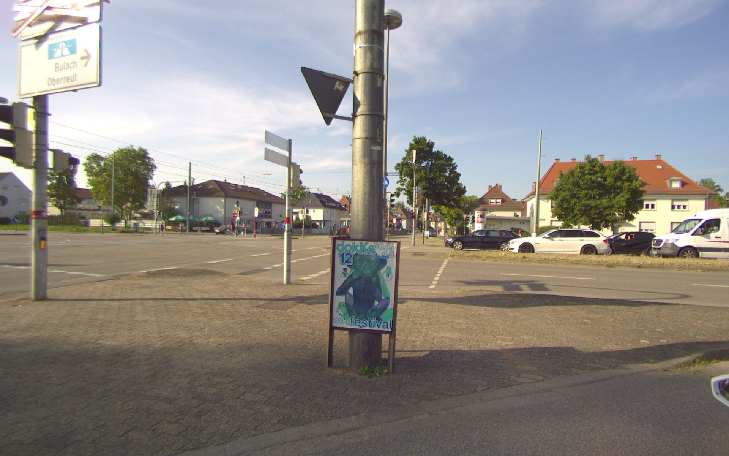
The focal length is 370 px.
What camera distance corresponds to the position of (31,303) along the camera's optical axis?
20.0ft

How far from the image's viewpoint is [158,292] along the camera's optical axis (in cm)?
724

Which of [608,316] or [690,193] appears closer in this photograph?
[608,316]

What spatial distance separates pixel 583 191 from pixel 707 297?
114 feet

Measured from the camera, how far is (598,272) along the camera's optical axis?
39.7 ft

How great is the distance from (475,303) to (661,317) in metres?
2.82

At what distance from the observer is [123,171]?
218 ft

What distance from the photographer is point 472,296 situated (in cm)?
744

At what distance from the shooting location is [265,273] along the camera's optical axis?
1062cm

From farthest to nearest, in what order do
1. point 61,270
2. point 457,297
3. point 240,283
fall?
point 61,270 → point 240,283 → point 457,297

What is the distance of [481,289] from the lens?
26.8 ft

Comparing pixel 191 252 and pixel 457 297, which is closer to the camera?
pixel 457 297

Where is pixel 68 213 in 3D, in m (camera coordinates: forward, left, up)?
(71.45, 57.09, 3.17)

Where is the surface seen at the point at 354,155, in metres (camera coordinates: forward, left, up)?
(3.69, 0.13, 0.72)

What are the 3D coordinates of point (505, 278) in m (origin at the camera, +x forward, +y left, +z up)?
(10.54, -3.89, -1.29)

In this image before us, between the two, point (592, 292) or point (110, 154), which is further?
point (110, 154)

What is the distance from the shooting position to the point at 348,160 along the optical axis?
3.74 m

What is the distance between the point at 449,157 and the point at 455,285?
4781 centimetres

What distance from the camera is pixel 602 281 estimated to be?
10.3 meters

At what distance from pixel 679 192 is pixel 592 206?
1957 centimetres

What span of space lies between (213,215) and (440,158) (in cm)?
4343

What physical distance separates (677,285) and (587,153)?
34887mm

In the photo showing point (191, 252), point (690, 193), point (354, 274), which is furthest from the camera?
point (690, 193)
